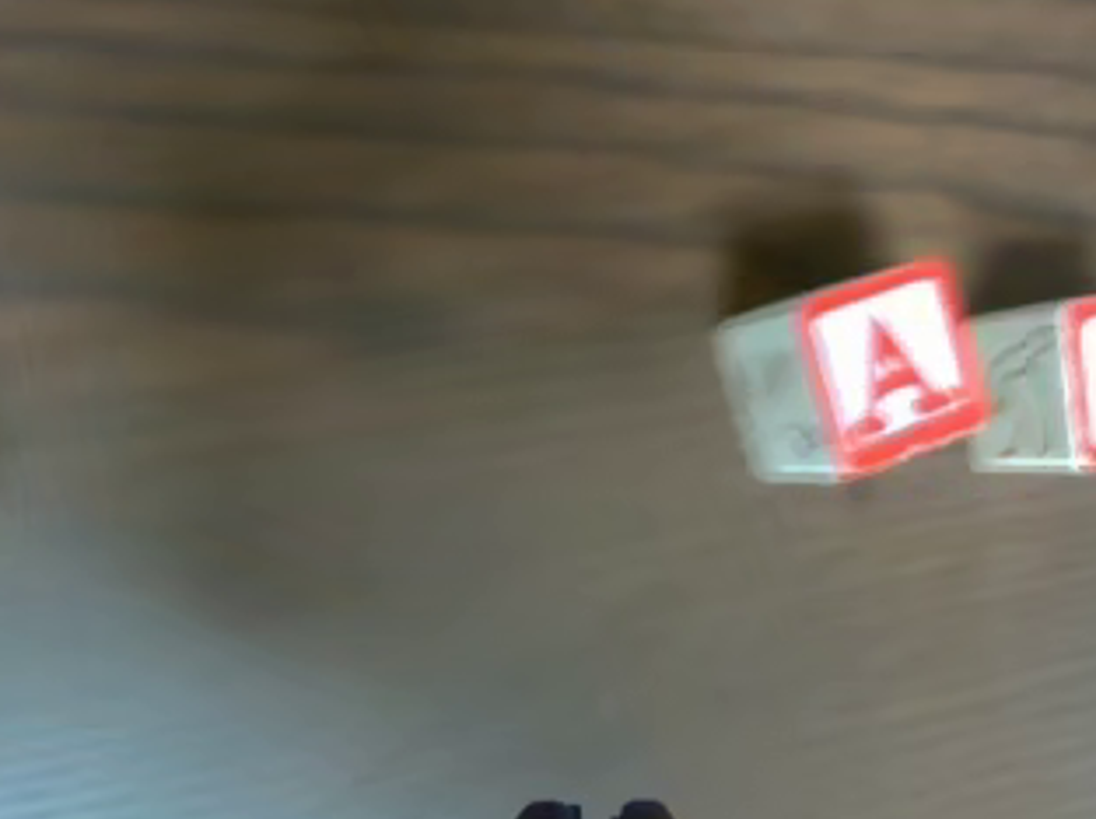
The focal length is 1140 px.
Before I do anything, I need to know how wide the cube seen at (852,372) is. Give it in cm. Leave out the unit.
4.2
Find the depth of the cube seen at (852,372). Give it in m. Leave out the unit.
0.183
